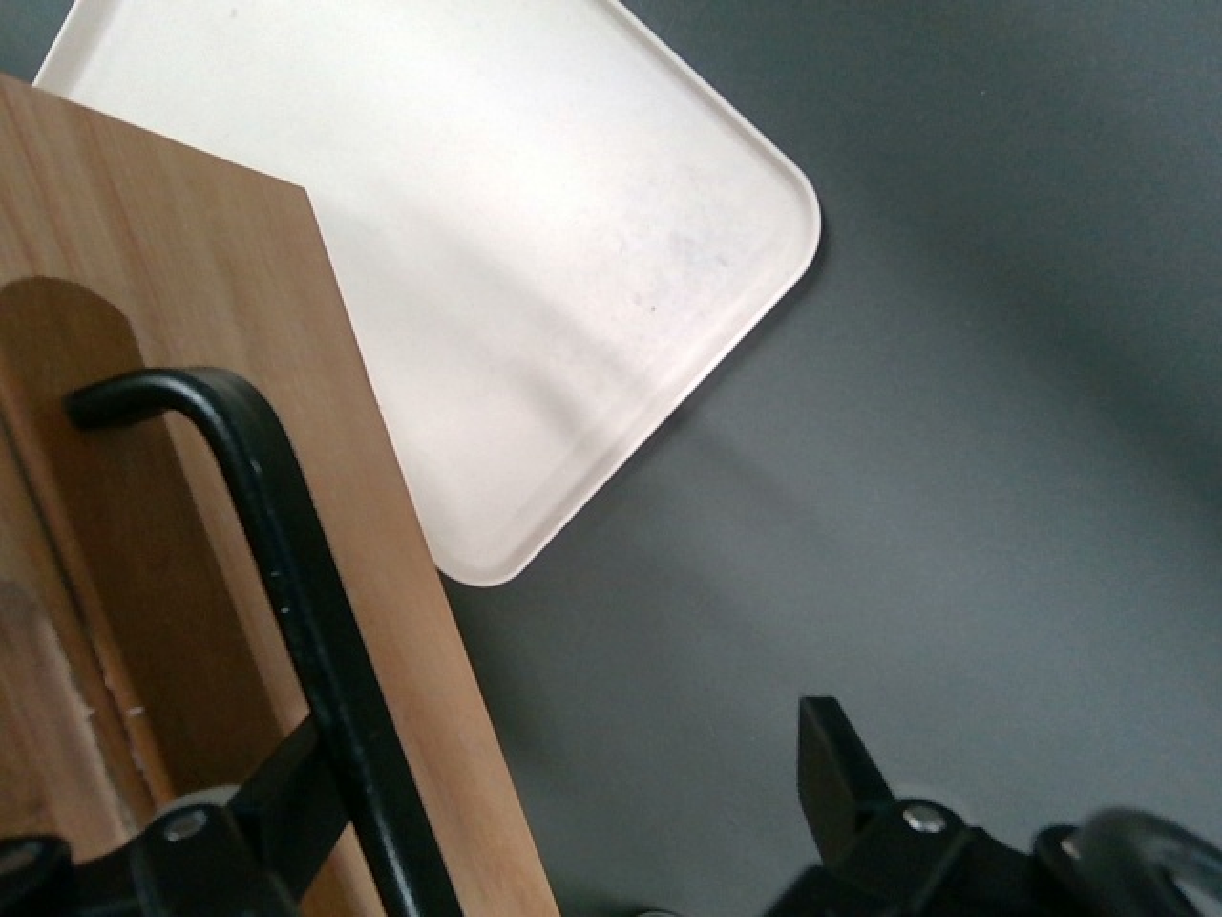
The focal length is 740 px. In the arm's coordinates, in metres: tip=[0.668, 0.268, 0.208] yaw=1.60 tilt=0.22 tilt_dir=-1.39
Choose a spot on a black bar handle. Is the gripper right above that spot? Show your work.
Black bar handle: at (287, 574)
Where the gripper would land: (698, 494)
Error right in the image ≈ -0.037 m
Error up in the image ≈ 0.040 m, ignoring height (the point only appears below the landing spot because of the viewpoint)
Image right, in the arm's axes = (cos(yaw), sin(yaw)) = (cos(1.60), sin(1.60)) = (-0.029, 1.000)
Image up, in the arm's axes = (-sin(yaw), cos(yaw)) = (-1.000, -0.029)
Move = error right × image right + error up × image up = -0.037 × (-0.029, 1.000) + 0.040 × (-1.000, -0.029) = (-0.039, -0.038) m
Target = tip + move = (0.668, 0.268) + (-0.039, -0.038) = (0.629, 0.230) m
Distance to move = √((-0.039)² + (-0.038)²) = 0.054 m
Lined up (within 0.02 m)? 0.054 ≥ 0.02, so no
